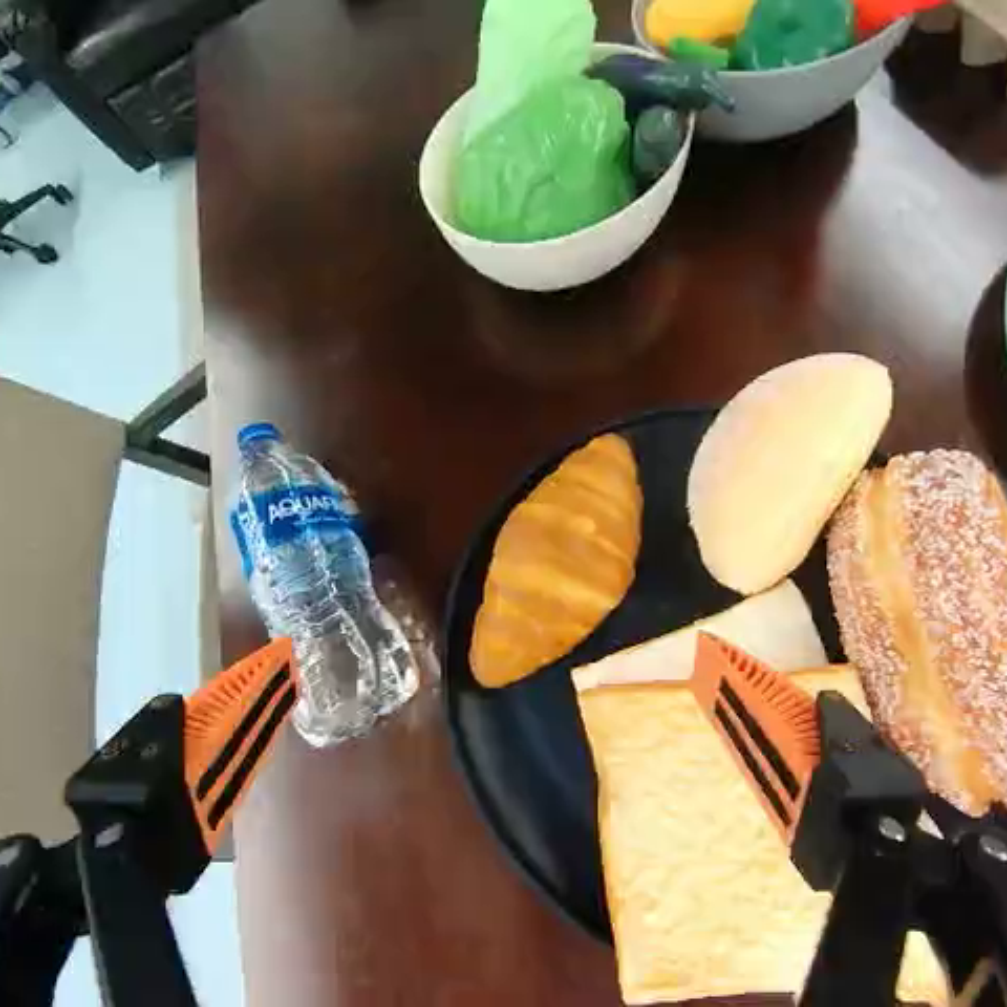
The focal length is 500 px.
<question>Imagine sliding the sugared roll at (972, 630) to where the round bun at (787, 475) is: how far left/right, up/down and forward/back does it go, by the camera's axes?</question>
<answer>Left by 0.04 m; up by 0.06 m; forward by 0.04 m</answer>
<question>Along the camera's axes, how far is it from the golden croissant at (565, 563) to the sugared roll at (972, 630) in each of left/right, up/down and forward/back?</question>
<answer>Right by 0.13 m; down by 0.02 m; back by 0.07 m</answer>
<question>In image coordinates, must the round bun move up or down to reach the black plate at (502, 808)?</question>
<answer>Down</answer>
<question>Moving the sugared roll horizontally to reach the black plate at (502, 808): right or left?</question>
<answer>Left</answer>
<question>Is the round bun wider than what fits between fingers that open to 0.1 m?</question>
<answer>Nope</answer>
